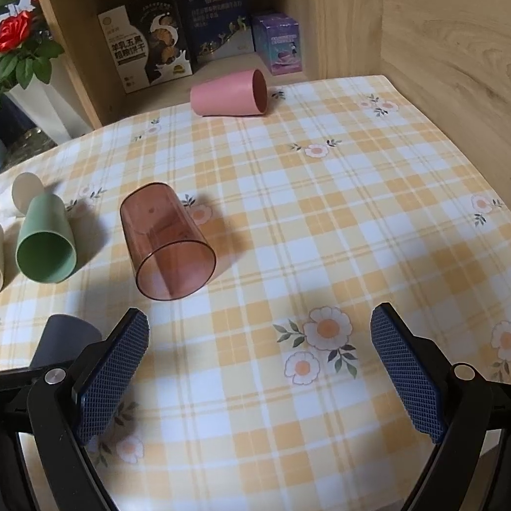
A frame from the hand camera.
How wide must the gripper open to fit around the translucent brown cup @ (172,259)? (Unit: cm) Answer in JSON.
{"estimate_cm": 5.9}

Quick one: depth of the translucent brown cup @ (172,259)? (Unit: cm) Answer in JSON.
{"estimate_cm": 22.8}

What distance separates the pink cup @ (236,94) from the camera? (Unit: cm) Answer in JSON.
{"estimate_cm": 40.0}

How far off is the pink cup @ (236,94) from the translucent brown cup @ (172,259)? (Unit: cm) Answer in JSON.
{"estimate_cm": 27.8}

